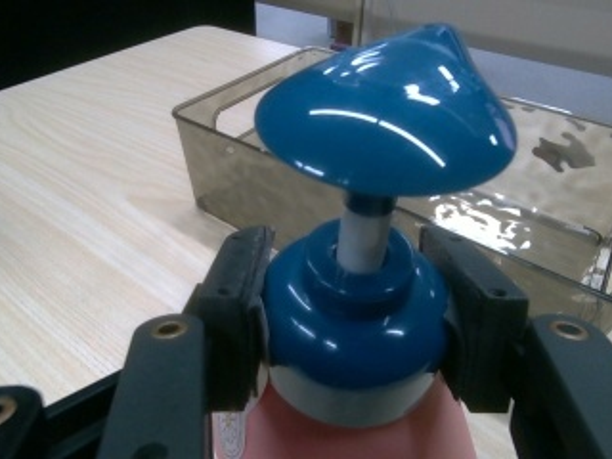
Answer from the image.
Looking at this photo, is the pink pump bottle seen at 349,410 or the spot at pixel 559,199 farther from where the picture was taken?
the spot at pixel 559,199
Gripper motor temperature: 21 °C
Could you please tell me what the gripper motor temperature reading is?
21 °C
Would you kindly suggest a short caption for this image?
Gripper holding a pump bottle
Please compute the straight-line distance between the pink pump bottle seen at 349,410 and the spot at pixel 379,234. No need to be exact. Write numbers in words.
three centimetres
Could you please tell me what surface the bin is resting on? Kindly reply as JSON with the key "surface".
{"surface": "pale wood-look table"}
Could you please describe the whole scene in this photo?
A dark two-fingered gripper is holding the blue and white top of a pink pump bottle. Behind it, a see-through, smoky-tinted bin sits on a pale wood-look table. The upper left corner of the view is very dark.
